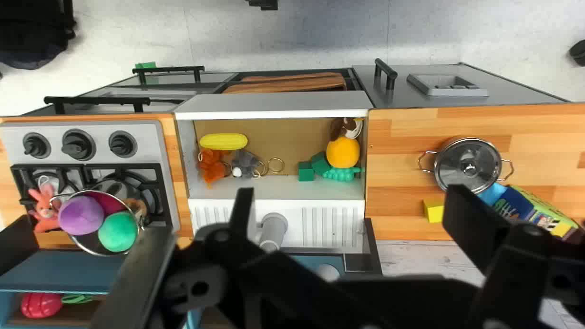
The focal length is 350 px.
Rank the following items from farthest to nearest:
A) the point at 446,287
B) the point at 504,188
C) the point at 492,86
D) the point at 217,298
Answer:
the point at 492,86
the point at 504,188
the point at 217,298
the point at 446,287

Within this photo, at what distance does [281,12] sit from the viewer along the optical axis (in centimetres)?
98.0

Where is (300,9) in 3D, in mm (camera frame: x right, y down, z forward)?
(21, -431, 975)

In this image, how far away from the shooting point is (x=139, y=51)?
105.1 centimetres

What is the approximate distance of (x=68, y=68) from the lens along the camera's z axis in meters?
1.092

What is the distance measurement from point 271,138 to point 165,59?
57.6 cm

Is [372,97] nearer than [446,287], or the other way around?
[446,287]

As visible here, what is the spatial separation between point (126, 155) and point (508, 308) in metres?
0.607

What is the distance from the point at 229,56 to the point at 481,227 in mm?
1002

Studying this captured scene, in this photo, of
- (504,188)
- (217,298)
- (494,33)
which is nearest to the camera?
(217,298)

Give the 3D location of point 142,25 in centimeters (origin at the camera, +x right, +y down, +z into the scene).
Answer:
(-43.4, -40.5, 102.3)

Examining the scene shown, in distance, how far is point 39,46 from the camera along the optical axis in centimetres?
95.0

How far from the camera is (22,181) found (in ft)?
2.004

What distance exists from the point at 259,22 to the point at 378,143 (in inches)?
24.09

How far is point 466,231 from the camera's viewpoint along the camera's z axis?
141 millimetres

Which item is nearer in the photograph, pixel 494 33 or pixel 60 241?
pixel 60 241

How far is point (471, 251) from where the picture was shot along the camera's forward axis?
137 millimetres

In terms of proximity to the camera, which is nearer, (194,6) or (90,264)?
(90,264)

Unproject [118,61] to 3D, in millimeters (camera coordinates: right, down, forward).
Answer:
(-526, -313, 1068)

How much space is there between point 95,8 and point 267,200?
0.836m

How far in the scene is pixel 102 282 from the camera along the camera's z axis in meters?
0.564

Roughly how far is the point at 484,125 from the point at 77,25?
1112mm

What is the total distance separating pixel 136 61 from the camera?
3.489ft
